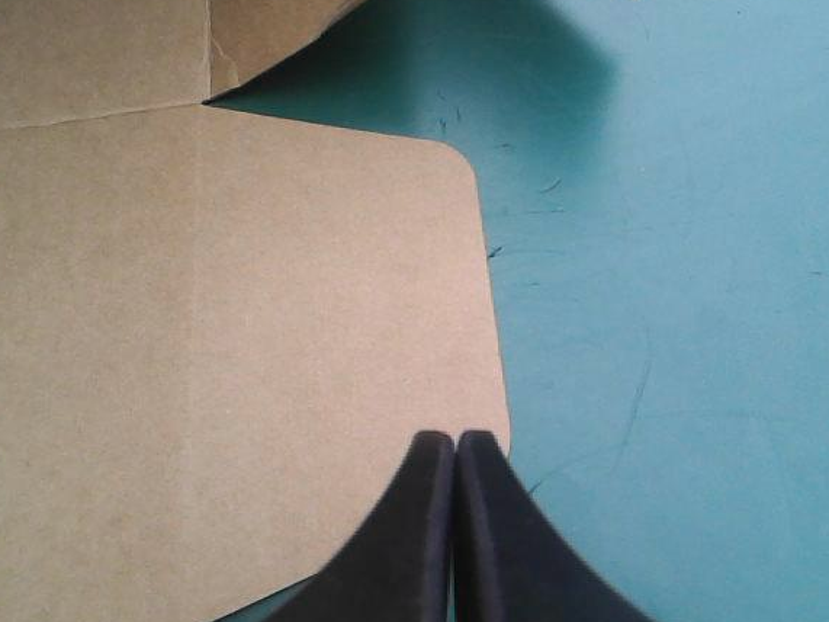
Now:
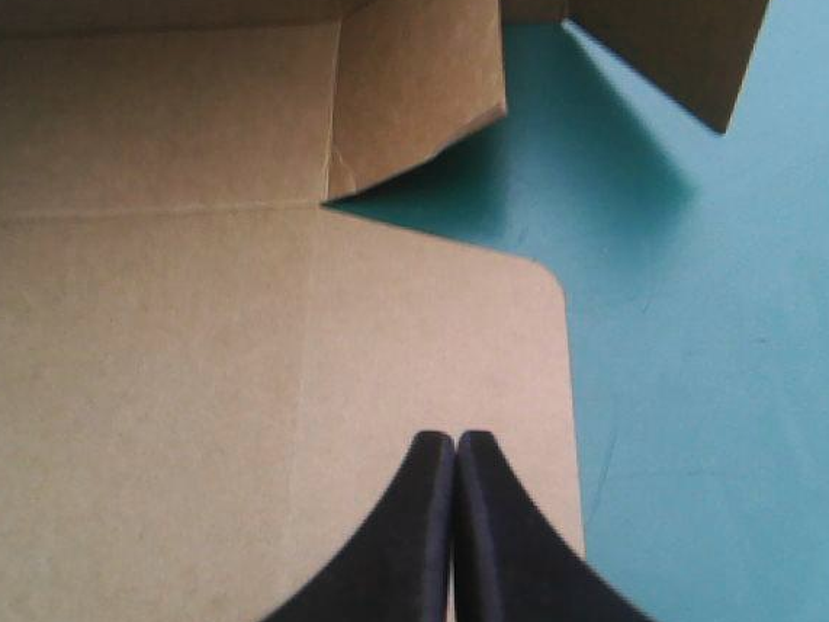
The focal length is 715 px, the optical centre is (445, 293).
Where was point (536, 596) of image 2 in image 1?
on the gripper
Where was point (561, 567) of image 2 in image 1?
on the gripper
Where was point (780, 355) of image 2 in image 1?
out of view
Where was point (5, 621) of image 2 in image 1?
out of view
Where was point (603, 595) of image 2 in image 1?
on the gripper
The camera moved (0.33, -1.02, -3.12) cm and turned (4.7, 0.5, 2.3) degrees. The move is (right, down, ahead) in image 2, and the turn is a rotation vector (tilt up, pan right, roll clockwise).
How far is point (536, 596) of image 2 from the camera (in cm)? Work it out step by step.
Same point in image 1: it moves with the camera, so can't triangulate
Depth ≈ 7.3 cm
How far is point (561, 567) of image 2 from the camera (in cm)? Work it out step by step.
Same point in image 1: it moves with the camera, so can't triangulate
Depth ≈ 7.9 cm
